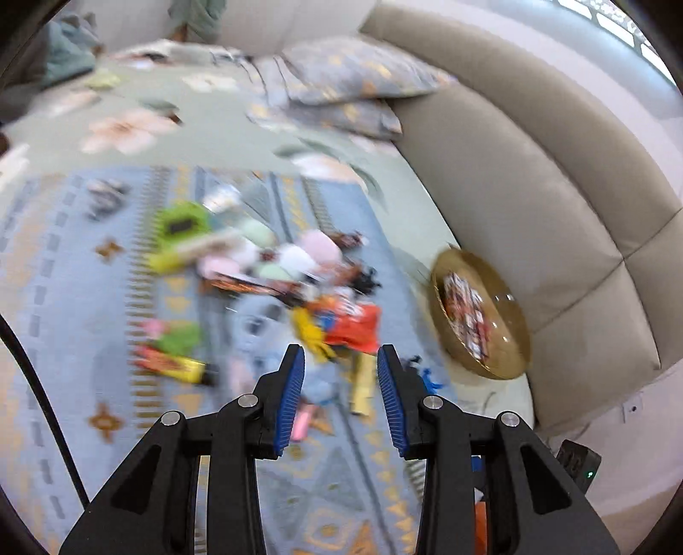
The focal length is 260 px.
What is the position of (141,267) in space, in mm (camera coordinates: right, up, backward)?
(-230, 21, -244)

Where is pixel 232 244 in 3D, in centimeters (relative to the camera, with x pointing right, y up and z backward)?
(-12.4, 4.7, -28.6)

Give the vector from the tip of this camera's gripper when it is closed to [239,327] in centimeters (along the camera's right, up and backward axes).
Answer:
(-9.3, -0.5, -10.4)

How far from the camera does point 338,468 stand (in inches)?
9.12

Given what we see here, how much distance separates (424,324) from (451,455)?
36.8 centimetres

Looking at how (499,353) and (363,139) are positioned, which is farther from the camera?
(363,139)

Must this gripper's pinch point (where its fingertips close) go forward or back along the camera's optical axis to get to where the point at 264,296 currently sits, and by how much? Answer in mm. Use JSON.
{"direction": "forward", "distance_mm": 125}

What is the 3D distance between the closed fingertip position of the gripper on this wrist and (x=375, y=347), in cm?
16.8

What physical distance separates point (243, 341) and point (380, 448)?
200mm

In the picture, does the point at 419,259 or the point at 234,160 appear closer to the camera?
the point at 234,160

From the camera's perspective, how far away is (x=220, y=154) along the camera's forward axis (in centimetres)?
40.2

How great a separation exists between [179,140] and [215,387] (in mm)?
444

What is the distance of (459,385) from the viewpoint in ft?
1.22

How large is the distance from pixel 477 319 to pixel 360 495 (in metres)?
0.36

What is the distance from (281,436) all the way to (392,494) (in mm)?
274

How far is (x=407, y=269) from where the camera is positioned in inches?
18.14

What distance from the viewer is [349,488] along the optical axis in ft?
0.73

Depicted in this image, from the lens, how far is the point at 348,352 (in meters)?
0.32

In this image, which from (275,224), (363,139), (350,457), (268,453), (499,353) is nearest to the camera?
(268,453)

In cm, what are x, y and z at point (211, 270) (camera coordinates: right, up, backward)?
(-14.4, 1.7, -27.2)

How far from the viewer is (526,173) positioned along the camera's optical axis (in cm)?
46.5

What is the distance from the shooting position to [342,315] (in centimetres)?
27.4

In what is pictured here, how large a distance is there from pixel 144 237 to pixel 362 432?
356mm

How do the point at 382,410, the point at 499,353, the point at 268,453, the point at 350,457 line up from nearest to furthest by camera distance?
the point at 268,453
the point at 350,457
the point at 382,410
the point at 499,353

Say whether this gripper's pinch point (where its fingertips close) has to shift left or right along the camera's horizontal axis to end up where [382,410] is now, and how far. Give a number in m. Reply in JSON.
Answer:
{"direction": "right", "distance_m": 0.054}

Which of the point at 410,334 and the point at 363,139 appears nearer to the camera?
the point at 410,334

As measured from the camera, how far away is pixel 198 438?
6.2 centimetres
